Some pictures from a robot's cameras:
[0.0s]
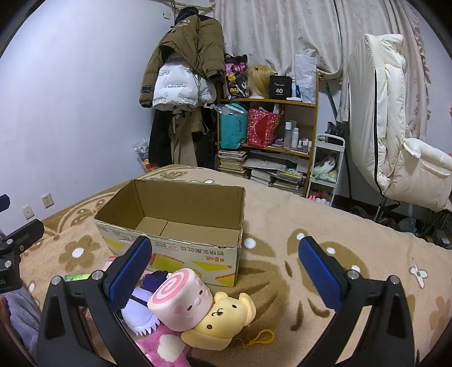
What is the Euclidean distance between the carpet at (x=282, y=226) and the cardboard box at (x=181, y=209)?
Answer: Best guess: 23.9 cm.
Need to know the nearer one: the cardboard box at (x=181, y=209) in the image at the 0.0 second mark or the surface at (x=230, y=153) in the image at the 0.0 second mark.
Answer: The cardboard box at (x=181, y=209) in the image at the 0.0 second mark, I think.
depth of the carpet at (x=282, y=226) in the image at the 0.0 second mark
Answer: About 39.6 cm.
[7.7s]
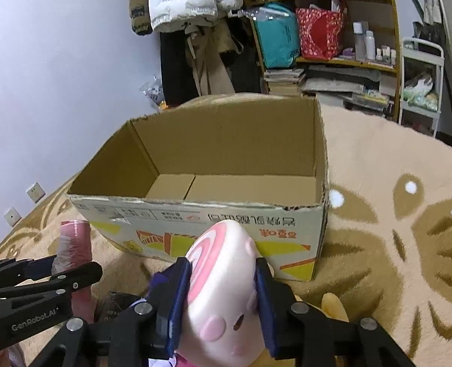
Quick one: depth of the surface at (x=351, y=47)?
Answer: It's roughly 88.4 cm from the lens.
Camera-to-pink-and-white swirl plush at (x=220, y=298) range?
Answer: 8.7 cm.
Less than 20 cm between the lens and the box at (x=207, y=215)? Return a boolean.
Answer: True
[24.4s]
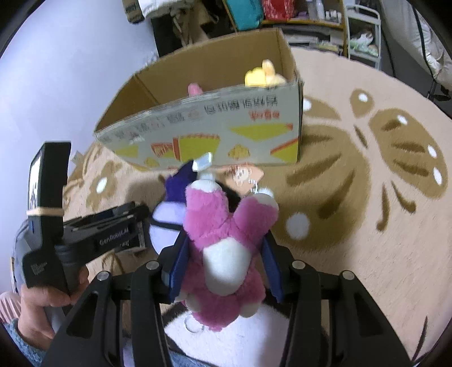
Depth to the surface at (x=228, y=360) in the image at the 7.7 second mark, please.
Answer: It's roughly 8.5 cm from the lens.
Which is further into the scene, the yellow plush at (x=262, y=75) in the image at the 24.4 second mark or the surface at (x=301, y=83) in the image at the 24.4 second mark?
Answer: The yellow plush at (x=262, y=75) in the image at the 24.4 second mark is further away.
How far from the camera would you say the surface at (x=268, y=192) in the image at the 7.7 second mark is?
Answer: Somewhere near 28.3 cm.
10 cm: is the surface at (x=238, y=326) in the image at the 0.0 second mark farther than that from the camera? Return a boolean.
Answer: True
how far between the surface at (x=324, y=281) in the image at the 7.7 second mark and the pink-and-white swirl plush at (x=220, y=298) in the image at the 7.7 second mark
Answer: Close to 14.7 cm.
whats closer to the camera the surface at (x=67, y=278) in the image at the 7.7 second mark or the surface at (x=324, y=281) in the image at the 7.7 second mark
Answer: The surface at (x=67, y=278) in the image at the 7.7 second mark, by the look of it.
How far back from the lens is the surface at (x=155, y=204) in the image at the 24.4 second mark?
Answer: Approximately 22.9 cm.
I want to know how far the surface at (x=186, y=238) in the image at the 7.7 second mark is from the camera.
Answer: Maybe 18.5 cm.
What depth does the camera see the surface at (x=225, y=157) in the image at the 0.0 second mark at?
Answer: Looks like 127.3 cm.
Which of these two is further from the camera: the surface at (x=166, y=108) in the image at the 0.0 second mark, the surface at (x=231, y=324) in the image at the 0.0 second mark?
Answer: The farther one is the surface at (x=166, y=108) in the image at the 0.0 second mark.
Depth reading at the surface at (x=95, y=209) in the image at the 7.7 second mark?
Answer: 19.2 cm from the camera.
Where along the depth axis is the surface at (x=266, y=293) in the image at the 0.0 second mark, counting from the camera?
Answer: Roughly 24.3 cm.
